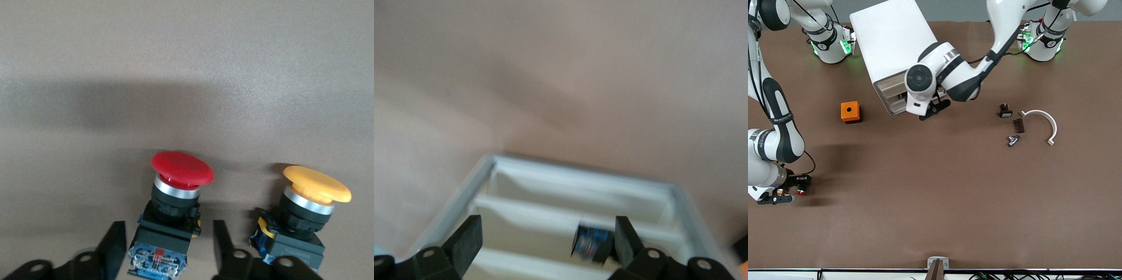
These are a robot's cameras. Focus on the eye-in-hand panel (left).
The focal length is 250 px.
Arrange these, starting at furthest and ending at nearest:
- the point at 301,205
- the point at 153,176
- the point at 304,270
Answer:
the point at 153,176 → the point at 301,205 → the point at 304,270

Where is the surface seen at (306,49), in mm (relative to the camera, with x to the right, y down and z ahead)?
(74, -56, 153)

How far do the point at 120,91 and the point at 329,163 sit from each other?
0.481 ft

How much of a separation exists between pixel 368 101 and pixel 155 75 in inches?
5.41

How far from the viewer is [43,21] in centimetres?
15.0

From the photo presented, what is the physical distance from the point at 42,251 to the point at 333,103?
22.7 cm

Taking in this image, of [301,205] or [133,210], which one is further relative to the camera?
[133,210]

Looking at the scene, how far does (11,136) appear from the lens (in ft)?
0.536

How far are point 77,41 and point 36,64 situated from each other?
0.030m

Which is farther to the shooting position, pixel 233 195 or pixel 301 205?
pixel 233 195

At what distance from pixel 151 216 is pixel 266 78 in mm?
112

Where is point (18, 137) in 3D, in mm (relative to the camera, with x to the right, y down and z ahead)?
(-113, -2, 163)

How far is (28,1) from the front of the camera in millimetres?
148

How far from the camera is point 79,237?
6.95 inches

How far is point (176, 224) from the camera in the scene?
14.8cm

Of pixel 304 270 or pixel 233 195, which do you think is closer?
pixel 304 270

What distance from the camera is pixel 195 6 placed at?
14.8 cm

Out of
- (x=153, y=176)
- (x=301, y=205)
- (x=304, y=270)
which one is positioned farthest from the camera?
(x=153, y=176)

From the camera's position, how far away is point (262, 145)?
0.164m

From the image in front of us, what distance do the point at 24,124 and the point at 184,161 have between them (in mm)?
110

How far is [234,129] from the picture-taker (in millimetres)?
162

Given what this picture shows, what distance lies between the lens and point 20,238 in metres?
0.177

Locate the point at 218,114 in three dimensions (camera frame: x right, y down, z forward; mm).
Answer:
(21, -16, 160)
